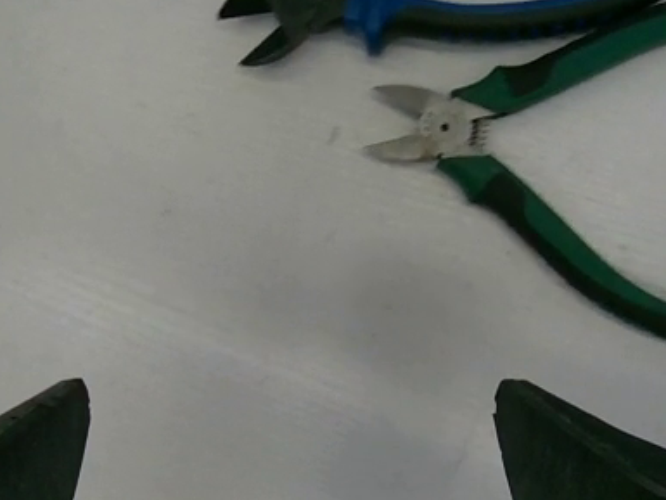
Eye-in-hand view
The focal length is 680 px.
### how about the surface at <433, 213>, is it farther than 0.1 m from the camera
Yep.

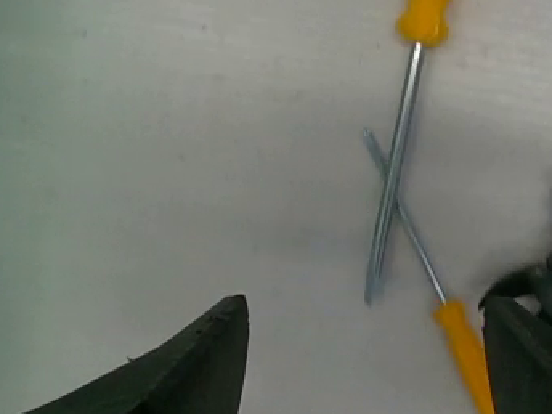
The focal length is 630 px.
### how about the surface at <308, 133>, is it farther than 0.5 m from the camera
Nope.

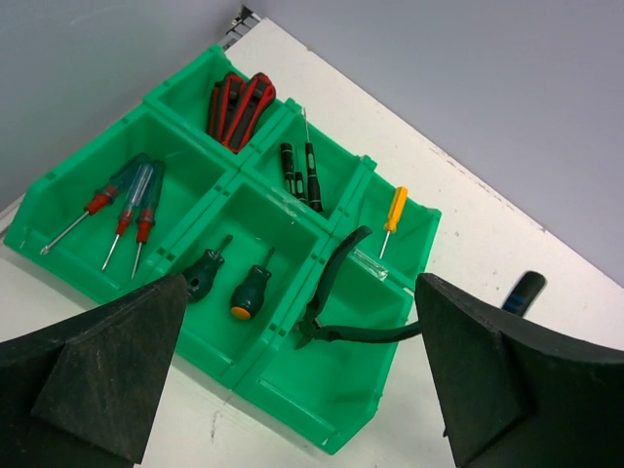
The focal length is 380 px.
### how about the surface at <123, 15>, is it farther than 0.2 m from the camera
Yep.

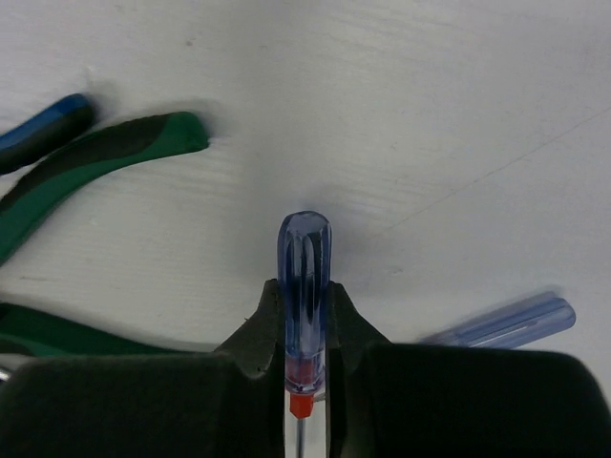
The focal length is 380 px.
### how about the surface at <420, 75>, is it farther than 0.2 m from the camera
Nope.

